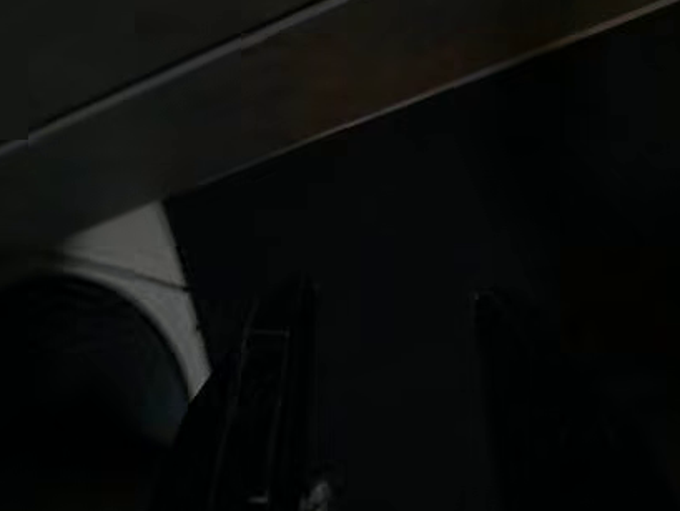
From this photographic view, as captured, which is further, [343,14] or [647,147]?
[647,147]

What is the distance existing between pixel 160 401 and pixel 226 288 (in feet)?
0.478

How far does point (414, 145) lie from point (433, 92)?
53 millimetres

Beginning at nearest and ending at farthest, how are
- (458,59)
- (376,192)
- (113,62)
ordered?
(113,62), (458,59), (376,192)

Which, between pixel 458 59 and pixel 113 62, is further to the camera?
pixel 458 59

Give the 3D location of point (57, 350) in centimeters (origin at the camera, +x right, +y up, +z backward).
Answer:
(-31.7, -10.5, -75.8)

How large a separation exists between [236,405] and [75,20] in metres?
0.230

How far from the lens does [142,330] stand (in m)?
0.740

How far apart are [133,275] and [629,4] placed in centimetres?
56.0

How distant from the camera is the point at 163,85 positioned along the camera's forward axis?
0.353 metres

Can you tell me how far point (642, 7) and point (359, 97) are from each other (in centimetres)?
25.2

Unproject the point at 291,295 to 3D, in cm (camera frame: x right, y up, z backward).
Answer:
(-0.7, -0.6, -9.9)

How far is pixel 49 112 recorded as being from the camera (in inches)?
13.27

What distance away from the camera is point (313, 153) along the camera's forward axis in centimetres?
66.0

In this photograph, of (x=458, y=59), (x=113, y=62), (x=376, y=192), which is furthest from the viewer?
(x=376, y=192)

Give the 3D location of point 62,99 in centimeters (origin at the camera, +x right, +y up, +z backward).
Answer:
(-13.7, 7.7, -32.6)

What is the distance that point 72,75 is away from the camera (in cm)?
30.5

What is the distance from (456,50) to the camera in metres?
0.493

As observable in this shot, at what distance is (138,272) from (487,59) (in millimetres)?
436

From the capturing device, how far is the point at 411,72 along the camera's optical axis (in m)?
0.512

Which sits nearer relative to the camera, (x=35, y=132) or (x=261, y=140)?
(x=35, y=132)

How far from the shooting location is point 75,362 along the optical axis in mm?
752

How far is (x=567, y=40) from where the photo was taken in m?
0.583
